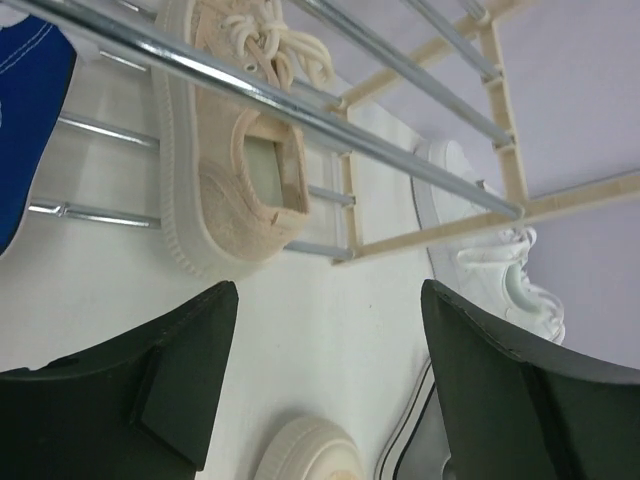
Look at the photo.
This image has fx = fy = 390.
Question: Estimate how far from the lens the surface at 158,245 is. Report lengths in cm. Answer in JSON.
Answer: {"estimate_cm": 28.5}

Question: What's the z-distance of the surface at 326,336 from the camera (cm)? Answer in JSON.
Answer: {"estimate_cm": 38.0}

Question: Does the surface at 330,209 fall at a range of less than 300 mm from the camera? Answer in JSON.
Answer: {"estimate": false}

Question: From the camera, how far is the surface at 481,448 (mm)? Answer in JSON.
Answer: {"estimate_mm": 91}

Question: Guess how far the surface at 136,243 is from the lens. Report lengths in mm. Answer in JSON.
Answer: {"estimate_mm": 275}

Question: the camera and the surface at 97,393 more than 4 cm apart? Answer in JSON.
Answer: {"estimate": true}

